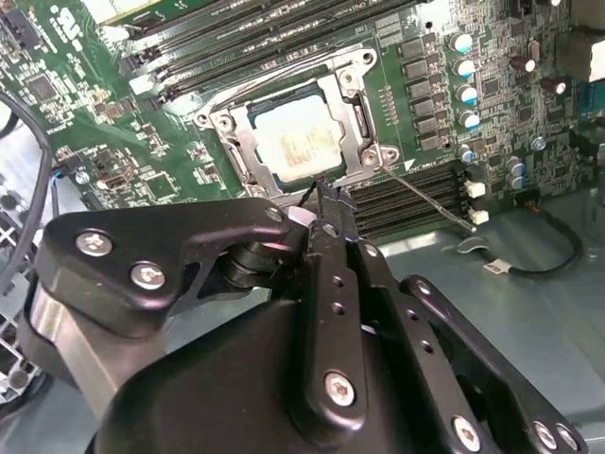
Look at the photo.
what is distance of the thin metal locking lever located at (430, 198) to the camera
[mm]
About 231 mm
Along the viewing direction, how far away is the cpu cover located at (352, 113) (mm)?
About 198 mm
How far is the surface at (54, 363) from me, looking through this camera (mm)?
About 75 mm
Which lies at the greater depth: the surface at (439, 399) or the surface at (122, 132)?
The surface at (122, 132)
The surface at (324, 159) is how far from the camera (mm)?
About 213 mm
